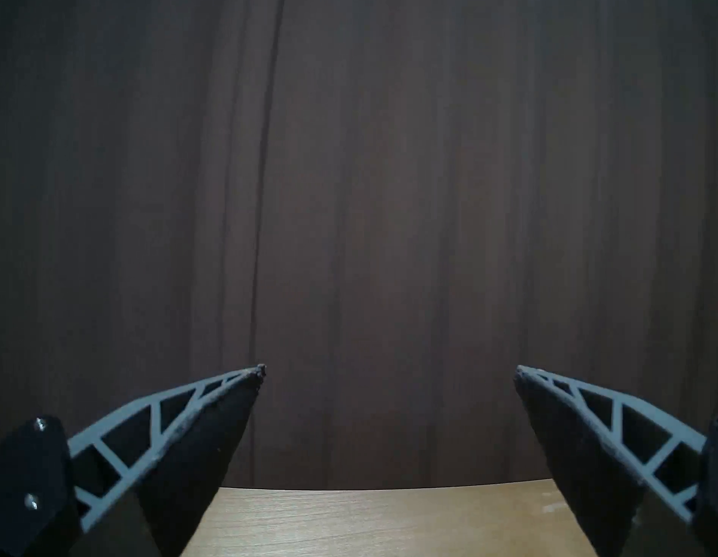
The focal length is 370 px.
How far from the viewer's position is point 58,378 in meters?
0.833

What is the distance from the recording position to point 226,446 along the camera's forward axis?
0.092 metres

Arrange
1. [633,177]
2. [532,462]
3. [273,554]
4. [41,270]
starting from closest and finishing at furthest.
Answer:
[273,554]
[41,270]
[633,177]
[532,462]

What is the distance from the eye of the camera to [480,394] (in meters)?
0.914

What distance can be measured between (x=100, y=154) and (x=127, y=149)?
0.220ft

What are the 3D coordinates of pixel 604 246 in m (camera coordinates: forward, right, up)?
(0.884, 0.641, 0.082)

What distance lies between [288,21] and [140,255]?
0.629m

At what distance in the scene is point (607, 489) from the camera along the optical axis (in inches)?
2.55

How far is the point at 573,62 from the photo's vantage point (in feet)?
2.742

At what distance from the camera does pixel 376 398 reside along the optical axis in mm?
899

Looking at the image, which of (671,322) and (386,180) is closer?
(386,180)

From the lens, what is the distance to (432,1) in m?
0.811

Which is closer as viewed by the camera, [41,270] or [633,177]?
[41,270]

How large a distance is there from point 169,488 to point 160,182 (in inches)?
34.72

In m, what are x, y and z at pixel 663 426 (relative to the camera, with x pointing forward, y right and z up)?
(0.063, 0.061, -0.031)

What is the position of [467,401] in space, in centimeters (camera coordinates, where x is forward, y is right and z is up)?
(91.3, 27.3, -31.4)

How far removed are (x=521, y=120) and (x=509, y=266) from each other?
364mm

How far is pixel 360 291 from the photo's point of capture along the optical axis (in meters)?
0.869

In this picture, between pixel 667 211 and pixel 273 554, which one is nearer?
pixel 273 554

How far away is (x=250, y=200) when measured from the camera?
83.0 centimetres

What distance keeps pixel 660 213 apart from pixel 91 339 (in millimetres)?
1500

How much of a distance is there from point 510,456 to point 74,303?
3.797ft

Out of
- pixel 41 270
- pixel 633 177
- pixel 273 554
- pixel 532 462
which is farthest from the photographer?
pixel 532 462
